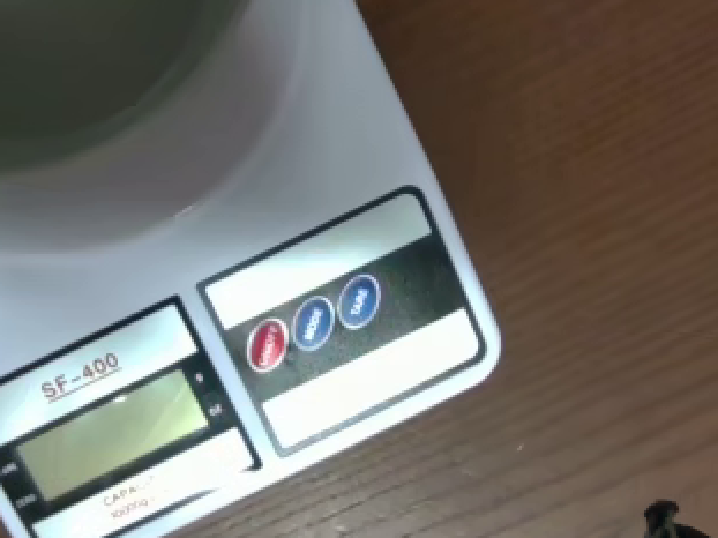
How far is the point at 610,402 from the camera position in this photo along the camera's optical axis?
0.24m

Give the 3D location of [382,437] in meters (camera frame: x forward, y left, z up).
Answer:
(0.232, -0.007, -0.052)

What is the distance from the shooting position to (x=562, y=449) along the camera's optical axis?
241 millimetres

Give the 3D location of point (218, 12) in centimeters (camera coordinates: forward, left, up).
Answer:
(15.7, 3.0, 5.4)

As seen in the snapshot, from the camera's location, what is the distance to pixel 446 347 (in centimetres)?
21.9

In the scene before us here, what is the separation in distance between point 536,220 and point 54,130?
145 mm

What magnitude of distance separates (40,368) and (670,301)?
7.57 inches

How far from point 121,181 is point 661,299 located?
6.70 inches

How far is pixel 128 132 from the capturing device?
140mm

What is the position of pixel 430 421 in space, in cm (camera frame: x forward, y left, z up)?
(23.5, -2.2, -4.7)

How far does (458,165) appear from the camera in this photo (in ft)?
0.78

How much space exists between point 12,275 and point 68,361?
2.7 centimetres

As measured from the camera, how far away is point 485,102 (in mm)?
239

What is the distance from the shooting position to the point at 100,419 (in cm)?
20.1

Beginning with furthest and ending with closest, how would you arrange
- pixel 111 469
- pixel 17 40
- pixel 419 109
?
pixel 419 109 → pixel 111 469 → pixel 17 40

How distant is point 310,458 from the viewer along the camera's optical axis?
215mm

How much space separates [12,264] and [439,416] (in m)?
0.13

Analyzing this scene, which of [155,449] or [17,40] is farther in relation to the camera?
[155,449]

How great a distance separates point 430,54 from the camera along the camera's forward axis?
0.776ft

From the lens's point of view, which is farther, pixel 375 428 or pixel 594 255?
pixel 594 255

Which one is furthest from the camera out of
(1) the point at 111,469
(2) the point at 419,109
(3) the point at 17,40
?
(2) the point at 419,109
